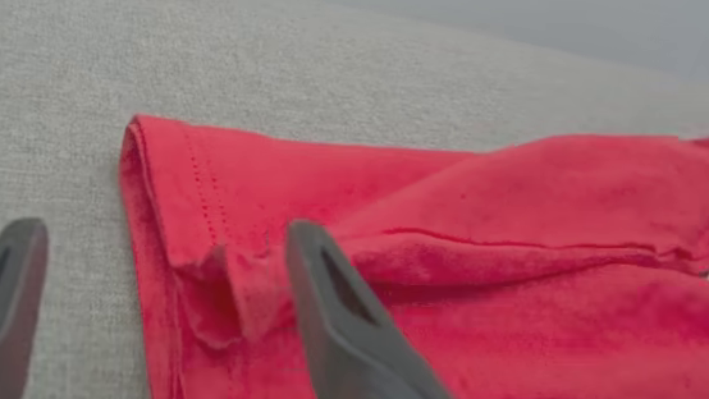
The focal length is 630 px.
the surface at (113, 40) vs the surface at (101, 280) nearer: the surface at (101, 280)
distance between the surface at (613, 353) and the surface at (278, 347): 11 cm
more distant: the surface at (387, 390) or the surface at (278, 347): the surface at (278, 347)
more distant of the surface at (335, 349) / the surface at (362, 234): the surface at (362, 234)
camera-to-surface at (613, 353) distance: 21 cm
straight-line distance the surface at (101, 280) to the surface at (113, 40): 13 cm
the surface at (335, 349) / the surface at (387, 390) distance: 1 cm
